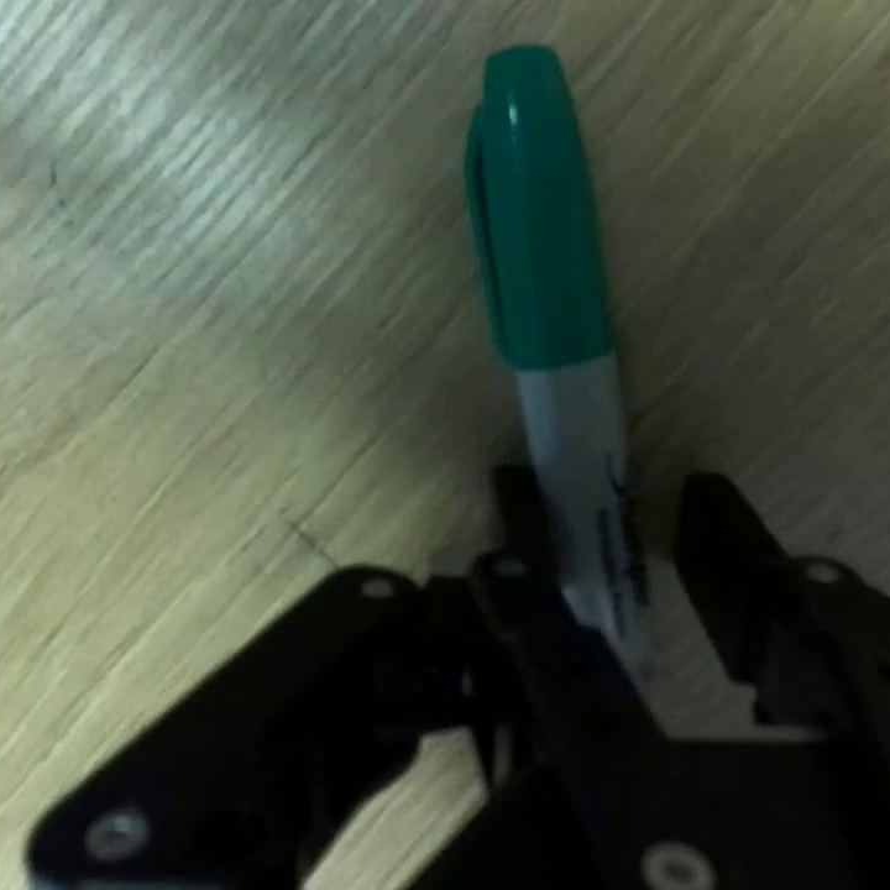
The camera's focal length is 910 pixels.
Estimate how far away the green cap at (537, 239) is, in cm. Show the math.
Real span ≈ 5.2 cm
Edges: (503, 51), (561, 367)
Apparent span = √((561 - 503)² + (367 - 51)²) = 321 px
Depth = focal length × real span / apparent span = 910 × 5.2 / 321 = 14.7 cm
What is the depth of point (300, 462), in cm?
17.5
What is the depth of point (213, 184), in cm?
16.4
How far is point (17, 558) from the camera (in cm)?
17.8
